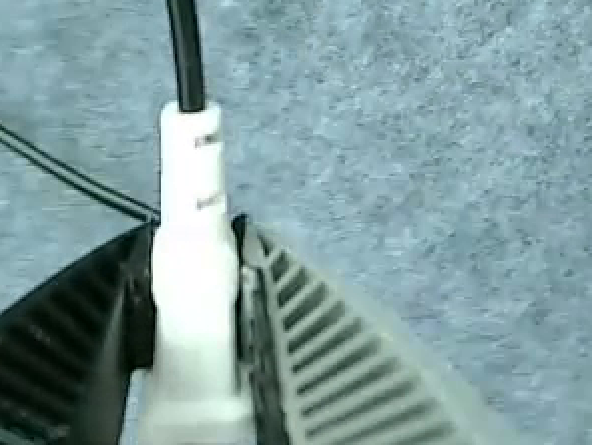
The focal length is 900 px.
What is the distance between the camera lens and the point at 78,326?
108mm

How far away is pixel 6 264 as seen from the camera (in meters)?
0.226

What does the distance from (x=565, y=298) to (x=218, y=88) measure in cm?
10.0

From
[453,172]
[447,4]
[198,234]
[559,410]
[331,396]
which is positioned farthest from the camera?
[559,410]

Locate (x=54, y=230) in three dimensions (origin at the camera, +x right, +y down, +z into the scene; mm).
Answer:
(-60, 2, 220)

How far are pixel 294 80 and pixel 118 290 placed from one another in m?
0.095

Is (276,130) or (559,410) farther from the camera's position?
(559,410)

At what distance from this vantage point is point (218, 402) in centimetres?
12.5

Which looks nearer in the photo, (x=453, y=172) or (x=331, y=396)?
(x=331, y=396)

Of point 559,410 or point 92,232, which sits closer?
point 92,232

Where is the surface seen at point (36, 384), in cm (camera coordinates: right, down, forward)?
(-2.8, 1.7, 9.7)

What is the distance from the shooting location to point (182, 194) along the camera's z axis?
121mm

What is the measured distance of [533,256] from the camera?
224mm

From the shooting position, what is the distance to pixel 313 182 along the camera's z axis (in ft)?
0.699

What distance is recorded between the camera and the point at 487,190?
0.215 meters

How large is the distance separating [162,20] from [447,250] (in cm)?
8.8

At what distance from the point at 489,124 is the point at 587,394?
0.270ft

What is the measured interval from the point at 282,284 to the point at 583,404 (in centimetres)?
15.5

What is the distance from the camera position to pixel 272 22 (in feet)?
0.631

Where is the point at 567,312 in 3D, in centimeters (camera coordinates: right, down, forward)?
(6.6, 2.1, 23.2)

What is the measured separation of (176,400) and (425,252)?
0.363 ft

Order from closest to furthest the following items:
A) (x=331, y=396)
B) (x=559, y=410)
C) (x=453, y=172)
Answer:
1. (x=331, y=396)
2. (x=453, y=172)
3. (x=559, y=410)

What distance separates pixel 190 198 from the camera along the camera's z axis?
12.1cm
